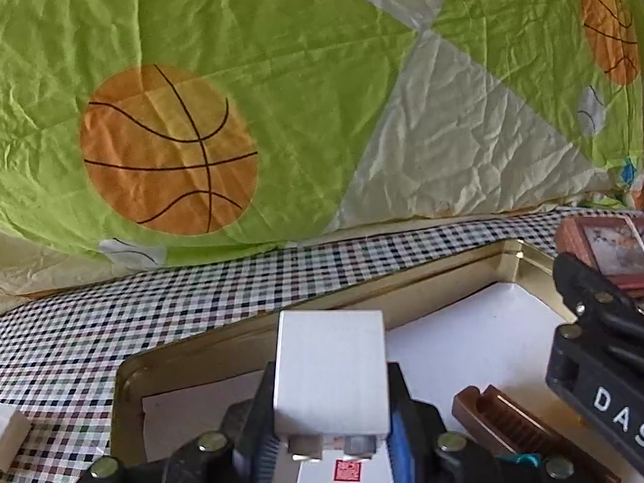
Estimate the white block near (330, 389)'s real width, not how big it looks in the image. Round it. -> roughly 3cm
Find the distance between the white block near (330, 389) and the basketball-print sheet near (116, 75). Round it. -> roughly 30cm
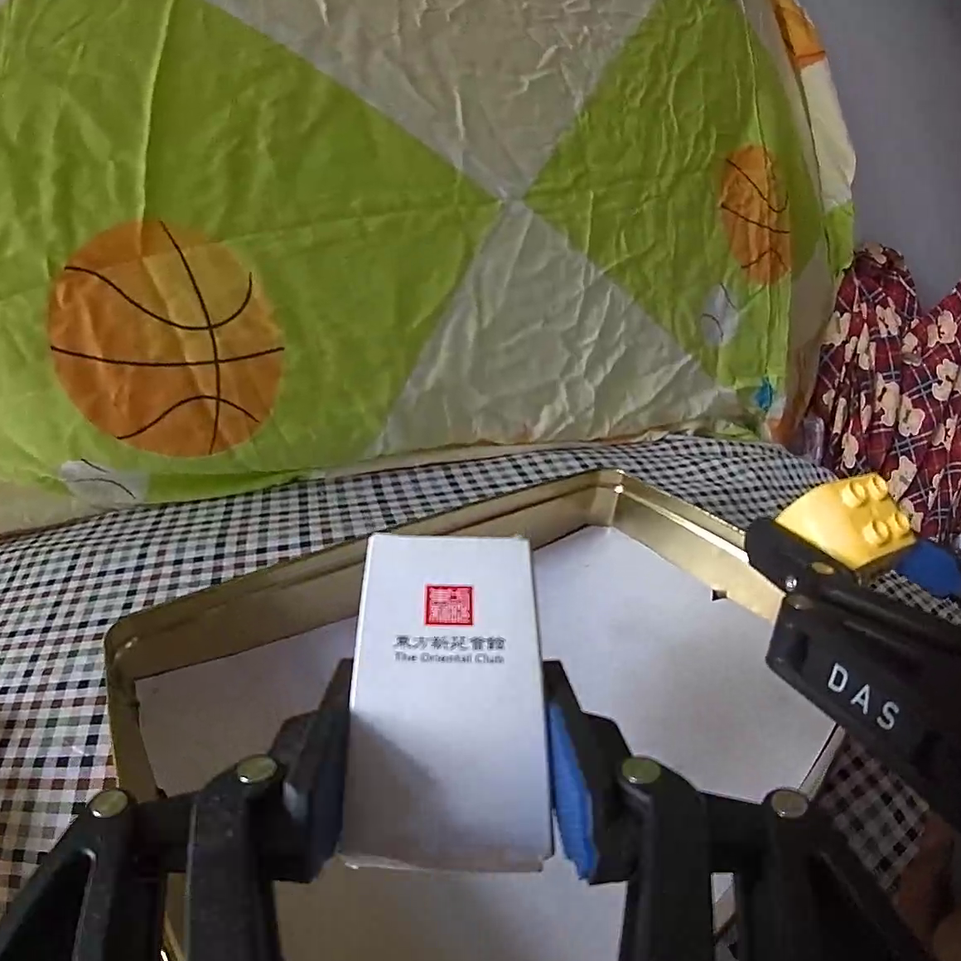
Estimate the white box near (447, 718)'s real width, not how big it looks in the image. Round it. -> roughly 4cm
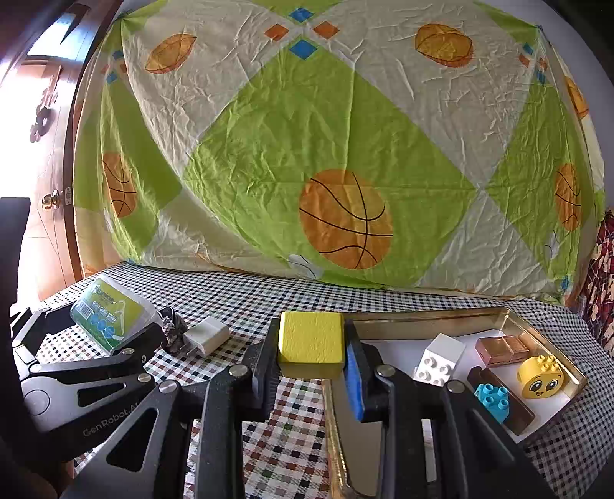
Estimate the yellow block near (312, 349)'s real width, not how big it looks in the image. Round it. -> roughly 3cm
